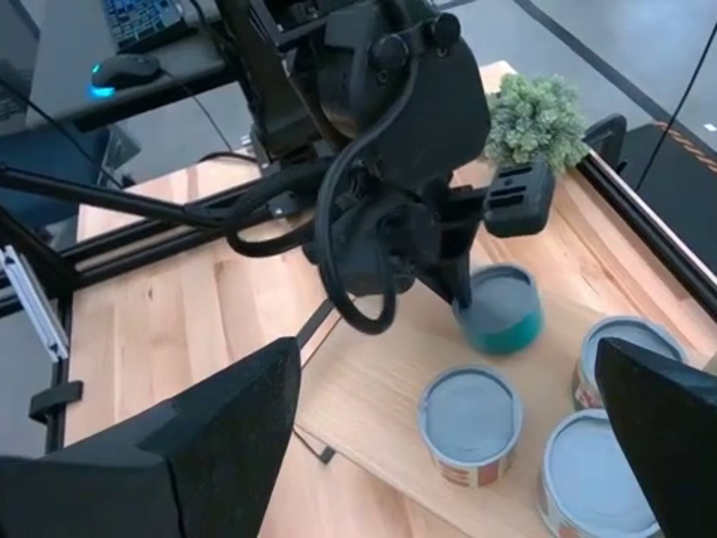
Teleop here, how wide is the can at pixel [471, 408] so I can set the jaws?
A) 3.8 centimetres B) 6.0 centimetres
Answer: B
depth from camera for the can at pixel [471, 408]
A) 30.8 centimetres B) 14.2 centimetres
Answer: A
